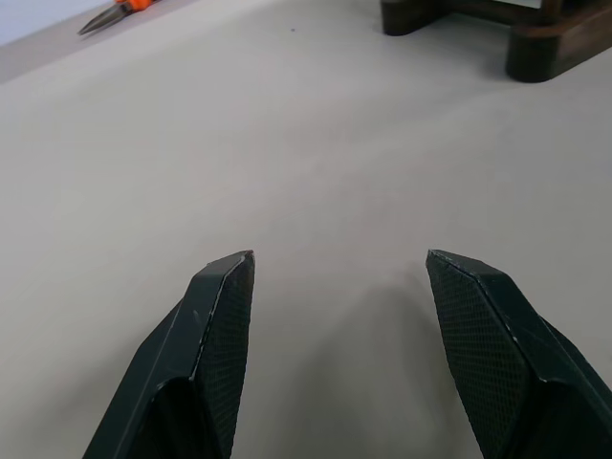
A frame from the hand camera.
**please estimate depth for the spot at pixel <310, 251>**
12.1 cm

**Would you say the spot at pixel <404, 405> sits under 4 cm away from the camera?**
No

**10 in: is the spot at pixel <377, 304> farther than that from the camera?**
No

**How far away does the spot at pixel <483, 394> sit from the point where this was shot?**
7.1 cm

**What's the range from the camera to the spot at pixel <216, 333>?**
6.7 cm

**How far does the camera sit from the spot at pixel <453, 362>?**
8.8 cm

